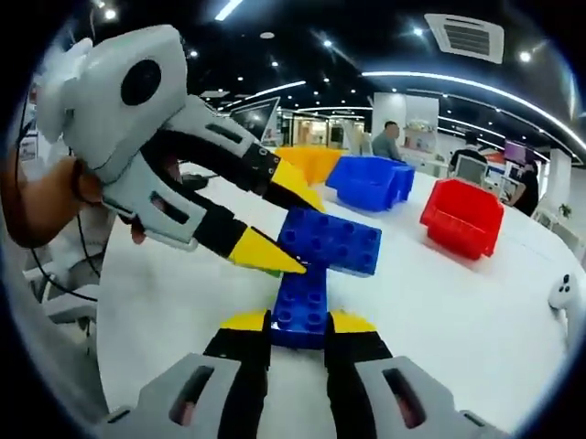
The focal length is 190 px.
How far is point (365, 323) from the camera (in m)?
0.084
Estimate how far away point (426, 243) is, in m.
0.212
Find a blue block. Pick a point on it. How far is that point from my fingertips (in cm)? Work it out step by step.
Where the fingertips would meet: at (313, 299), depth ≈ 12.8 cm
Blue block: at (330, 241), depth ≈ 11.3 cm
Forward = object depth - fingertip depth = 11.3 - 12.8 = -1.5 cm
Right of the fingertips ≈ 0.9 cm
Down from the fingertips ≈ -4.3 cm
Total distance = √(forward² + right² + down²) = √((-1.5)² + 0.9² + (-4.3)²) = 4.6 cm
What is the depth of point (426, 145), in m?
2.932
